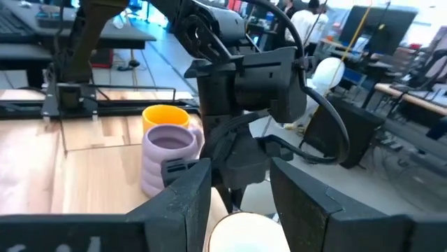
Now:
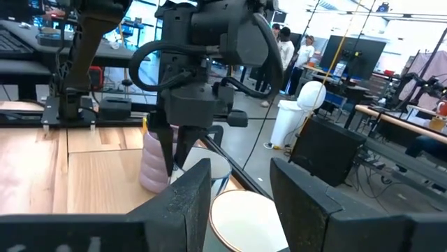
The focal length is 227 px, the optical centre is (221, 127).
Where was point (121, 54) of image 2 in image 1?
[126, 35]
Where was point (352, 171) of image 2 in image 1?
[367, 153]
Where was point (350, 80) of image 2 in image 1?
[372, 56]
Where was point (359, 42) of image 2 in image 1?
[386, 13]
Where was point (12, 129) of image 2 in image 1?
[12, 121]
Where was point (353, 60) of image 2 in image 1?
[376, 34]
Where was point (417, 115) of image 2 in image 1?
[444, 94]
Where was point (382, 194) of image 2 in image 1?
[397, 177]
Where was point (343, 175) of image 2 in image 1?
[357, 157]
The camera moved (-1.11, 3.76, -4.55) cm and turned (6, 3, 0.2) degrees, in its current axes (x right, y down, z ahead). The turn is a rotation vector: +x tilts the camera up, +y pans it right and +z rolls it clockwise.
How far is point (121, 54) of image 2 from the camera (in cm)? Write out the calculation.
Match in image 1: (126, 35)
Lens distortion: small
Corrected for the turn = (126, 35) rotated by (-6, -3, -0.2) degrees = (115, 60)
Shift in x = 115 - 121 = -6 px, too small to triangulate
Depth ≈ 105.9 cm
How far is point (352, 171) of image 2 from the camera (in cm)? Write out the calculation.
Match in image 1: (367, 153)
Lens distortion: small
Corrected for the turn = (367, 153) rotated by (-6, -3, -0.2) degrees = (353, 176)
Shift in y = 176 - 171 = 5 px, too small to triangulate
Depth ≈ 267.4 cm
